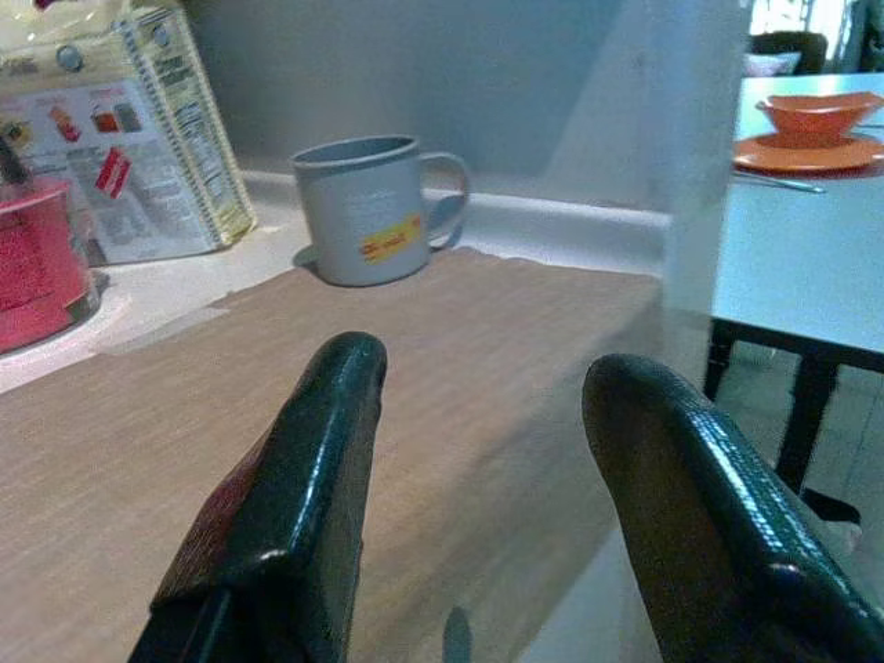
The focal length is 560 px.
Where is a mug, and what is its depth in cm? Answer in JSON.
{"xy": [373, 224], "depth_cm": 34.5}
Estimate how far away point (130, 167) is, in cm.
42.4
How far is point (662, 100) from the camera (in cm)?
29.7
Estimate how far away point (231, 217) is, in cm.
48.6
